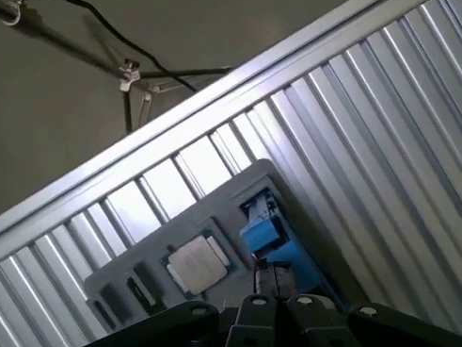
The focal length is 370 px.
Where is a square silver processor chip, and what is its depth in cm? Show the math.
Location: (197, 265)
Edges: (175, 280), (221, 249)
Apparent span = sqrt((221 - 175)**2 + (280 - 249)**2) = 55 px
Physical span ~ 5.0 cm
Distance = focal length * physical span / apparent span = 370 * 5.0 / 55 = 33.6 cm
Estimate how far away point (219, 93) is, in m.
0.346
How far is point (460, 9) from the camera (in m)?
0.346
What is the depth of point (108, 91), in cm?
118.0
